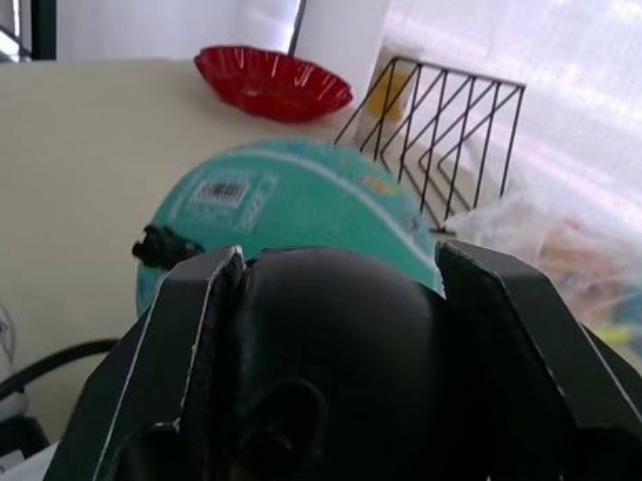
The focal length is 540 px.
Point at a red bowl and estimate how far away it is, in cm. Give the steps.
Location: (278, 101)
Edges: (195, 65), (346, 103)
Span in pixels = sqrt((346 - 195)^2 + (103 - 65)^2) = 156 px
Actual span ≈ 22.7 cm
Distance from the camera = focal length * actual span / span in pixels = 540 * 22.7 / 156 = 78.6 cm
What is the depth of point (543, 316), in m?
0.065
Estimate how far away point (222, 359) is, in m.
0.073
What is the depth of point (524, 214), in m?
0.604
